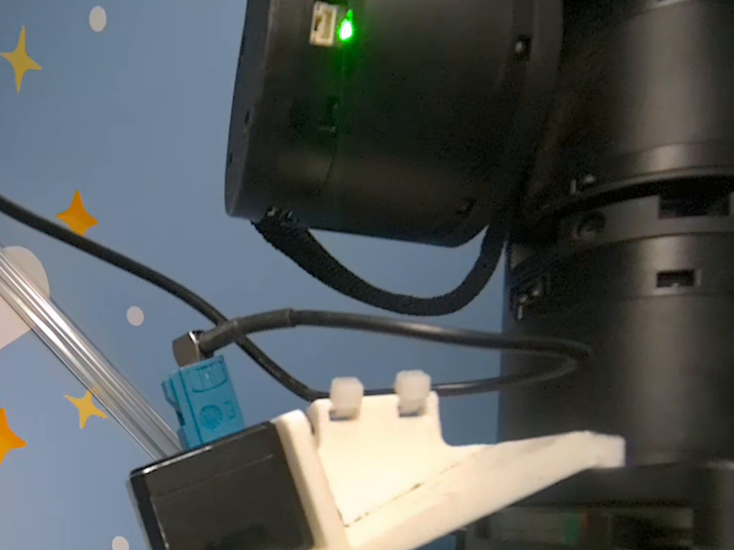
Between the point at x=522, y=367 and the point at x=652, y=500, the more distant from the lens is the point at x=522, y=367.
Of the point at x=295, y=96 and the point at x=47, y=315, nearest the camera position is the point at x=295, y=96.
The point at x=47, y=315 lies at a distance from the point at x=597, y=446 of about 751mm.
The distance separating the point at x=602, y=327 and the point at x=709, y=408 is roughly 24mm.
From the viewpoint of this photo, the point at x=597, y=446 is 139mm away.
